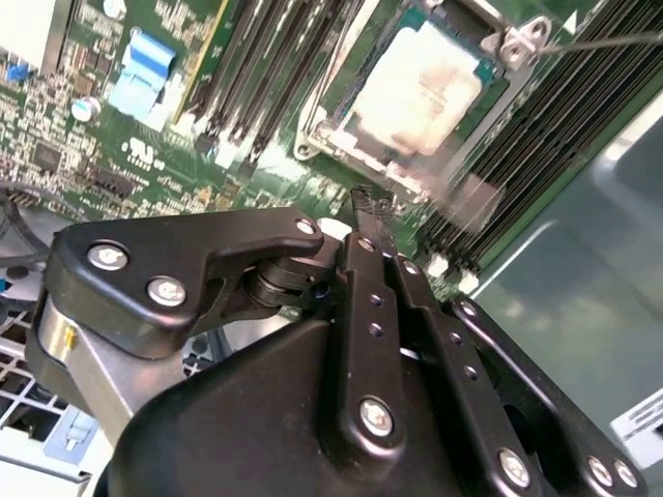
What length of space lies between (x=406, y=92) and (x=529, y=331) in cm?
11.8

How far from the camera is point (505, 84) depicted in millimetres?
174

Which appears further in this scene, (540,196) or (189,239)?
(540,196)

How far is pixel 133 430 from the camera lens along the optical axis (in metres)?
0.053

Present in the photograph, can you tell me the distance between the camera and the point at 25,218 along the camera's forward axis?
22.0 centimetres

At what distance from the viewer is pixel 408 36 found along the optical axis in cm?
15.9

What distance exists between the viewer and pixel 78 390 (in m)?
0.078

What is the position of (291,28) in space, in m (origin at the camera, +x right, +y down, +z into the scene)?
(-0.015, -0.087, 0.162)

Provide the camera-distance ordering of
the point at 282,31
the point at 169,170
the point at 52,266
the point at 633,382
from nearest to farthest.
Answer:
the point at 52,266
the point at 633,382
the point at 282,31
the point at 169,170

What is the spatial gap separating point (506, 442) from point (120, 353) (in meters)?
0.067

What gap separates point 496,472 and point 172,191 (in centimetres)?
18.4

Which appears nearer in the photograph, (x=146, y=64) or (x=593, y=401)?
(x=593, y=401)

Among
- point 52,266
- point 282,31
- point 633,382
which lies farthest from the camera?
point 282,31

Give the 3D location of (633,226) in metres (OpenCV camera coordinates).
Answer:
(0.121, -0.008, 0.162)

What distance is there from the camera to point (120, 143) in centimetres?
18.9

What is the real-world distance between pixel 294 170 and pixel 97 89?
92mm

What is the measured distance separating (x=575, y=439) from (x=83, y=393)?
9.6 cm

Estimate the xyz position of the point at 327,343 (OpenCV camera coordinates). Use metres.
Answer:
(0.000, 0.020, 0.083)

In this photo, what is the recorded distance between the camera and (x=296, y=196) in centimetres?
20.4

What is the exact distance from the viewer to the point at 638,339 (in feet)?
0.462

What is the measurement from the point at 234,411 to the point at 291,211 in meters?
0.067

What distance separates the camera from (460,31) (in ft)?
0.530

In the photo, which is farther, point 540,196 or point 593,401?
point 540,196
